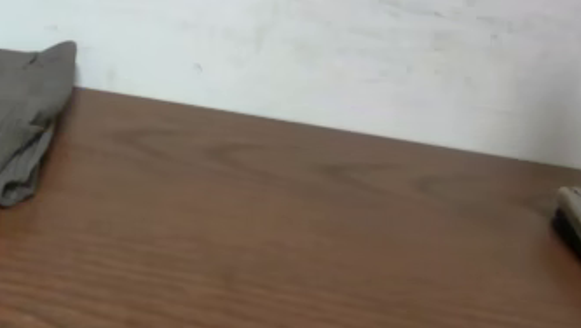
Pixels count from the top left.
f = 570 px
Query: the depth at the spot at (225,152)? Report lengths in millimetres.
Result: 528 millimeters.
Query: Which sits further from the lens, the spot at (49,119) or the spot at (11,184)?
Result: The spot at (49,119).
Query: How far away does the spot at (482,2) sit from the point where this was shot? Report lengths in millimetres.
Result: 597 millimeters.
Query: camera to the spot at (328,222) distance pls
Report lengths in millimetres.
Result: 471 millimeters.
